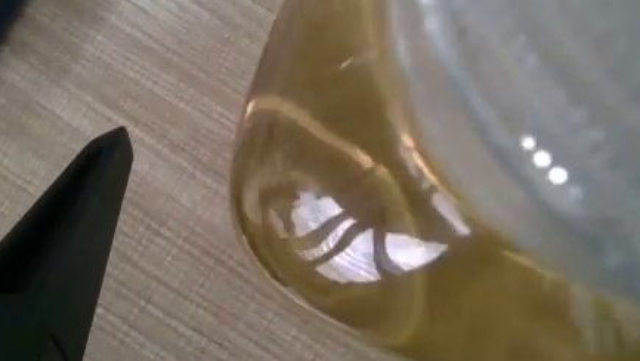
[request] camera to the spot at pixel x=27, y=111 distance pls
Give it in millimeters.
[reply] 188 millimeters
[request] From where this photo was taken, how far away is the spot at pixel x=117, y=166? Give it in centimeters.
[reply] 10.7 centimeters
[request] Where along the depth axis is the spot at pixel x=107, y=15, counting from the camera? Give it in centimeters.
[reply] 19.5 centimeters
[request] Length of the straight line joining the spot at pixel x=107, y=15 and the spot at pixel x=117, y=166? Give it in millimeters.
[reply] 118 millimeters
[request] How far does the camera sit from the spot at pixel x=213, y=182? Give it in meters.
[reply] 0.198 meters
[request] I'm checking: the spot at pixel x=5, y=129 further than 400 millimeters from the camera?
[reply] No
